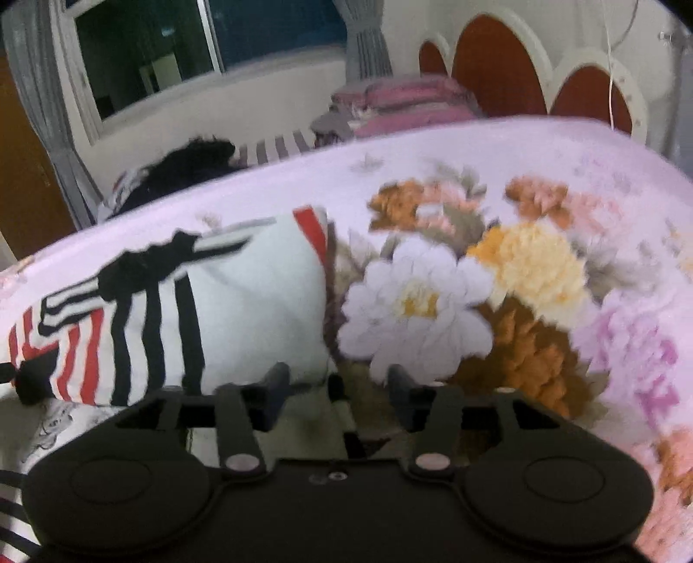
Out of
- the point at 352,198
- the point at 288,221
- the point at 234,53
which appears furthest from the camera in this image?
the point at 234,53

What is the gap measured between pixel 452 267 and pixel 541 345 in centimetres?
10.2

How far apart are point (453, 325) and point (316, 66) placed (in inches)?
72.32

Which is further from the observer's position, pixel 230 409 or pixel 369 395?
pixel 369 395

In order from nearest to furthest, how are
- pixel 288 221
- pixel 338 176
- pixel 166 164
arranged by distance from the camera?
1. pixel 288 221
2. pixel 338 176
3. pixel 166 164

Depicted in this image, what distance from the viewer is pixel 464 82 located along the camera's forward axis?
1155 millimetres

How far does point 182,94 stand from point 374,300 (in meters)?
1.870

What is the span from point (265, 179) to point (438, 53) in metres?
1.477

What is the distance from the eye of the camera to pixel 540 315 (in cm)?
21.3

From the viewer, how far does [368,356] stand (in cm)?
21.8

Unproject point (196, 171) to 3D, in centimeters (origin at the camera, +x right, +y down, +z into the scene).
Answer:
(-57.0, -48.6, 111.4)

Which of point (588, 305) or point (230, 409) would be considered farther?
point (588, 305)

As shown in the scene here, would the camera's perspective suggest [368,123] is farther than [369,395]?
Yes

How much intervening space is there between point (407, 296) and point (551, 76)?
1.045 metres

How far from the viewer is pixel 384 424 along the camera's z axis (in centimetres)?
18.1

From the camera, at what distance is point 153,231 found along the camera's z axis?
407 millimetres

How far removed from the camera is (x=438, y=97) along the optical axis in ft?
2.885

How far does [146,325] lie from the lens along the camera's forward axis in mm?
253

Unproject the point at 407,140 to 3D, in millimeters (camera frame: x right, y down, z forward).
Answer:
(109, -255, 481)

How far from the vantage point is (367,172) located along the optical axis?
0.420 metres

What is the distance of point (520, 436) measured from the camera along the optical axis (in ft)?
0.199

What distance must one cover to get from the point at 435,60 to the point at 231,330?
5.769ft

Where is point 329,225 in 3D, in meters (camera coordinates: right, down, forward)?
(-0.012, -0.074, 0.341)
